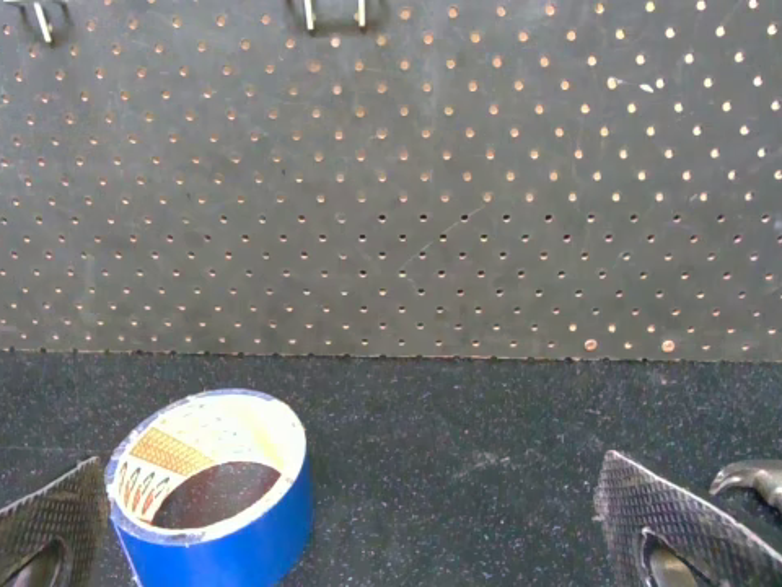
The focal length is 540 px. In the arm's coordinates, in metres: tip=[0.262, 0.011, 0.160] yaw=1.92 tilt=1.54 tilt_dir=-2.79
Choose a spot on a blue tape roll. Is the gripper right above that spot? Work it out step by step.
Blue tape roll: at (212, 480)
Spot straight below the gripper: below the picture
Gap right in the picture ≈ -0.085 m
Gap up in the picture ≈ 0.132 m
Picture right, in the arm's axes = (cos(yaw), sin(yaw)) = (cos(1.92), sin(1.92)) = (-0.342, 0.940)
Picture up, in the arm's axes = (-sin(yaw), cos(yaw)) = (-0.940, -0.342)
Move = gap right · picture right + gap up · picture up = -0.085 · (-0.342, 0.940) + 0.132 · (-0.940, -0.342) = (-0.095, -0.125) m
New position = tip + move = (0.262, 0.011) + (-0.095, -0.125) = (0.167, -0.114) m
Distance to move = √((-0.095)² + (-0.125)²) = 0.157 m
Lined up (within 0.02 m)? 0.157 ≥ 0.02, so no
